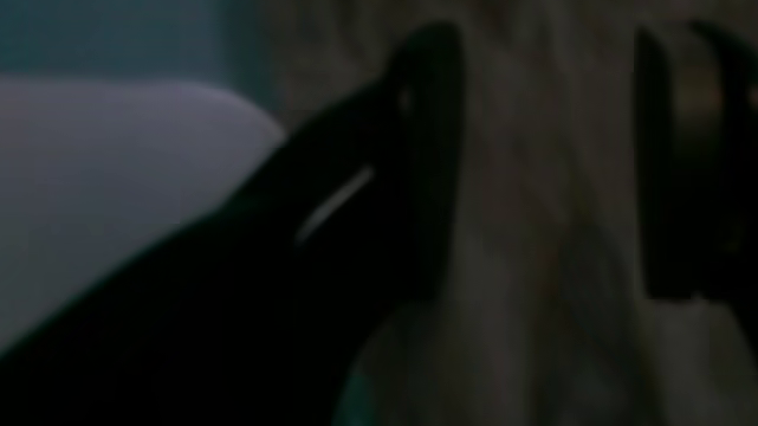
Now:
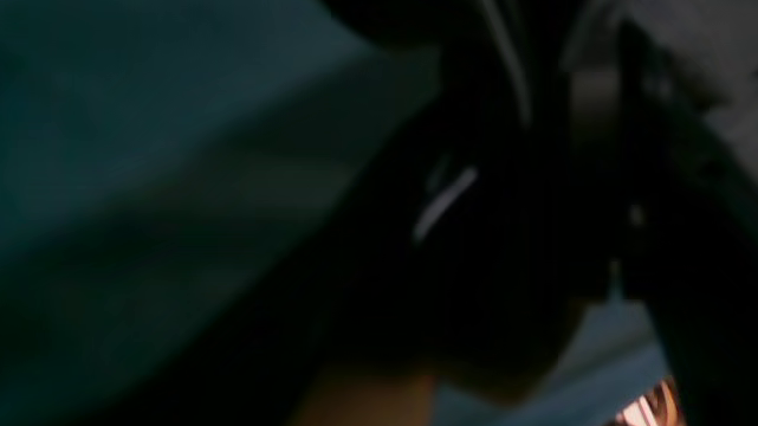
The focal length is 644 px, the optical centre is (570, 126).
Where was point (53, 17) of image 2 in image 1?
[436, 425]
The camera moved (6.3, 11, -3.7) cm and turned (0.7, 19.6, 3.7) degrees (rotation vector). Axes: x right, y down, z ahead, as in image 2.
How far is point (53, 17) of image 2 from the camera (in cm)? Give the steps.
Same point in image 1: (436, 425)
Lens distortion: small
Corrected for the turn = (436, 425) rotated by (-0.7, -19.6, -3.7) degrees = (201, 495)
Shift in y = 495 - 17 = 478 px
Pixels from centre = 495 - 126 = 369 px
Depth = (focal length * move down - pixels from centre * move ahead) / shift = (644 * 11 - 369 * (-3.7)) / 478 = (7084 - (-1365.3)) / 478 = 8449.3 / 478 = 17.7 cm
